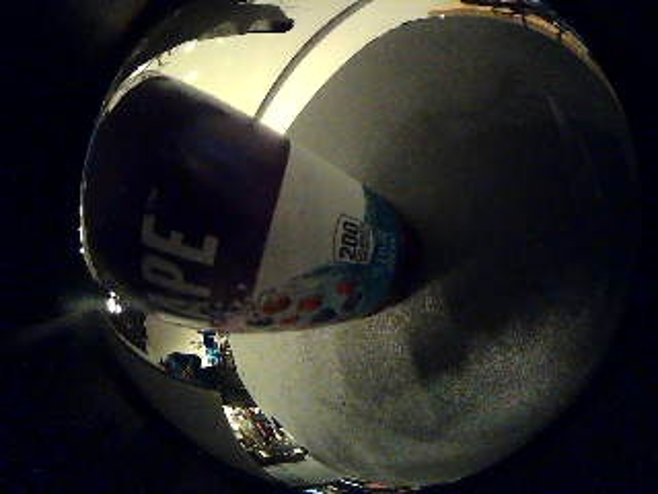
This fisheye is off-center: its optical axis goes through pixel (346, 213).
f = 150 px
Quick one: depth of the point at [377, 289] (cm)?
6.7 cm
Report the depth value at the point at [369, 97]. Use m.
0.181 m
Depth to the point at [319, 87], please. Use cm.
49.9 cm
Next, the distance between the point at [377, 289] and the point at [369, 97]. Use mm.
217 mm
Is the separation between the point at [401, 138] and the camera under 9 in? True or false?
True
